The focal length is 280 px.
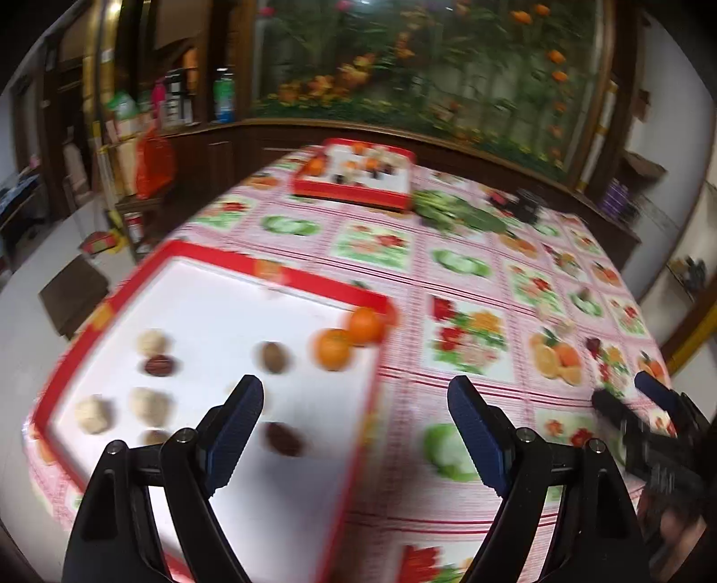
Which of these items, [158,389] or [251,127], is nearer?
[158,389]

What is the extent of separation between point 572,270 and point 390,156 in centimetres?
42.2

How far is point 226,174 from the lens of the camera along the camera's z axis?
1.178 metres

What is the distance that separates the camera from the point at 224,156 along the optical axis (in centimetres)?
110.7

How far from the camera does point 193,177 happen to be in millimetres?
1109

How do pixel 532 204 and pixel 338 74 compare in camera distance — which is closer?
pixel 532 204

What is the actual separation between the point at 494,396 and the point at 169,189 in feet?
4.651

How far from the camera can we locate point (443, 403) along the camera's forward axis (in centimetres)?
19.6

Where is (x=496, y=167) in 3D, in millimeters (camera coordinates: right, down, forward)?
(628, -604, 1010)

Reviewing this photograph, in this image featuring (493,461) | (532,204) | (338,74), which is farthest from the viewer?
(338,74)

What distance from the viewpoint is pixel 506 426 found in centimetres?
7.3

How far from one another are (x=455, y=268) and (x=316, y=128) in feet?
3.497

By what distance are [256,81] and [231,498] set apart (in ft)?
4.849

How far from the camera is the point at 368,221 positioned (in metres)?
0.372

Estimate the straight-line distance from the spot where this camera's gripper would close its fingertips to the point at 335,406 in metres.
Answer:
0.064

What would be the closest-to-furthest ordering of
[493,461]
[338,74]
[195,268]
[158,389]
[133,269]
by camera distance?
[493,461] < [158,389] < [195,268] < [338,74] < [133,269]

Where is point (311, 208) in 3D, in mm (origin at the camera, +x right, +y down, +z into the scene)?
(-64, -139, 384)

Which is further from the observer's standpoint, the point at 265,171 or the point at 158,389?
the point at 265,171

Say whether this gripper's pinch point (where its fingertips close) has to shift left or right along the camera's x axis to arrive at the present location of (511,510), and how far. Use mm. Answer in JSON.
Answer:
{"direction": "right", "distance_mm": 36}

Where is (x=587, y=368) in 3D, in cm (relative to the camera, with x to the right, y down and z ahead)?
(27.0, 7.6, 23.0)

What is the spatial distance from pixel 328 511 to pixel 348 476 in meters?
0.027

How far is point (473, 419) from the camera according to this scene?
8.2 cm

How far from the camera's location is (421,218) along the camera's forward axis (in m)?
0.402

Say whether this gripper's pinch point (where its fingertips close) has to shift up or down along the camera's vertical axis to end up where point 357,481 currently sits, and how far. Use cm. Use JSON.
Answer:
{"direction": "down", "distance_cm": 7.8}

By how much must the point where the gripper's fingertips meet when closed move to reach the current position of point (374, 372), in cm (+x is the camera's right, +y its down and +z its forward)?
(1.4, 1.6, 6.7)

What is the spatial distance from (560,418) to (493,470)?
0.203 metres

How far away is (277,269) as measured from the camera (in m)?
0.236
